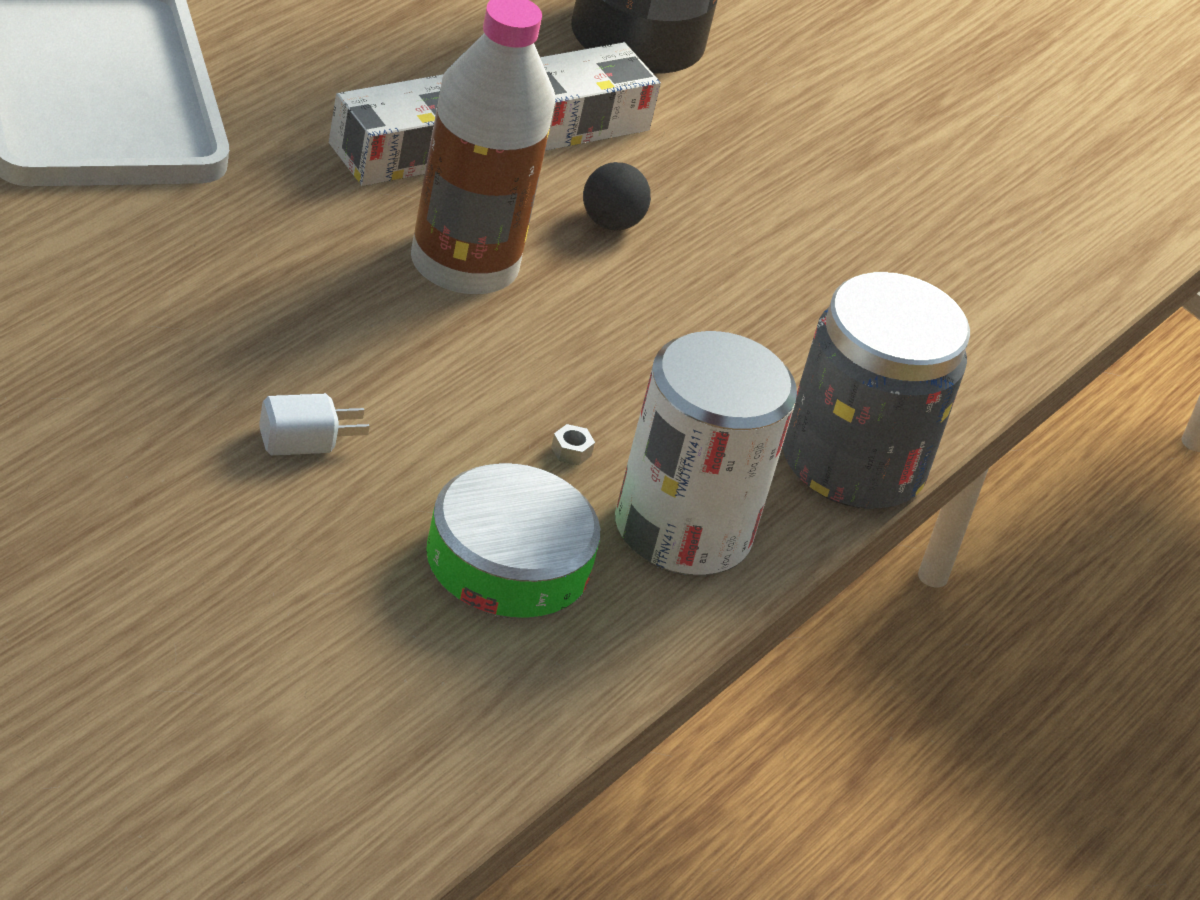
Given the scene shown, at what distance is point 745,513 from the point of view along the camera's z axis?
1519mm

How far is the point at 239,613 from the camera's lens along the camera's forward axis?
1.46 m

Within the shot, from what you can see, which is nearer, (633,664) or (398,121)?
(633,664)

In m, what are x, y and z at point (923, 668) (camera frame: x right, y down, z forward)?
(0.286, 0.193, 2.634)

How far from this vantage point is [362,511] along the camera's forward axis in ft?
5.03

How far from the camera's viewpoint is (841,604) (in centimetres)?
267.7

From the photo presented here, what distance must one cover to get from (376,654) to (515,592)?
7.6cm

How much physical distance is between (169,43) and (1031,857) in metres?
1.09

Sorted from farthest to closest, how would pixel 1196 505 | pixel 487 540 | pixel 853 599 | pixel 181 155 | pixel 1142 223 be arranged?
pixel 1196 505 > pixel 853 599 > pixel 1142 223 > pixel 181 155 > pixel 487 540

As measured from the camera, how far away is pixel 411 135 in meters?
1.73

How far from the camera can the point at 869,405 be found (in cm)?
155.4

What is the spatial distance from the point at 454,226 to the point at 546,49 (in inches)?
10.44

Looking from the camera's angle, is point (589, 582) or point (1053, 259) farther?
point (1053, 259)

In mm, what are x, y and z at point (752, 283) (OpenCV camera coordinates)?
(89, -97, 1739)

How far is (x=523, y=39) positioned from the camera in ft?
5.22

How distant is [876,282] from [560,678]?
0.28 m

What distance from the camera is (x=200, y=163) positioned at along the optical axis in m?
1.70
